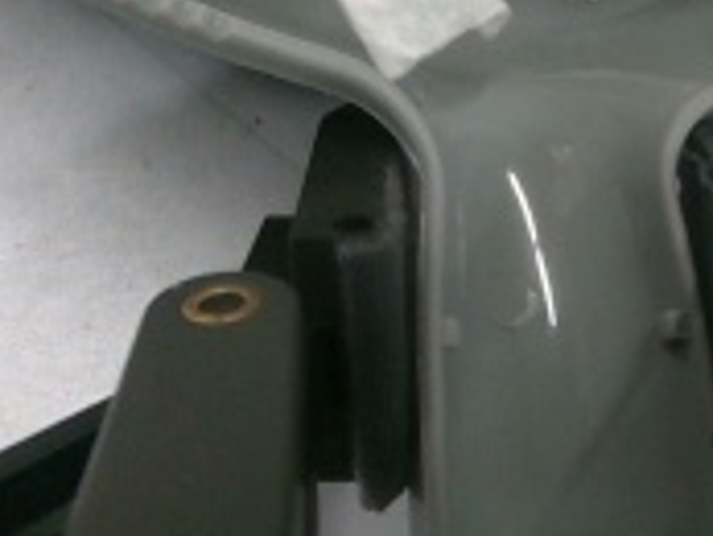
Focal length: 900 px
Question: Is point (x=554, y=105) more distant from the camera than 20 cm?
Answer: No

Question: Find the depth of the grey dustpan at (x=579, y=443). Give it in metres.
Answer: About 0.078 m

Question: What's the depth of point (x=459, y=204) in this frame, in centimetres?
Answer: About 8.9 cm

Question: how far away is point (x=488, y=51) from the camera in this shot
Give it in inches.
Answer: About 4.1 in

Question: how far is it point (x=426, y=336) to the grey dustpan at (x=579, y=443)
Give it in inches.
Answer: About 0.7 in

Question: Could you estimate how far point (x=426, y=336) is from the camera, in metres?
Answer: About 0.082 m

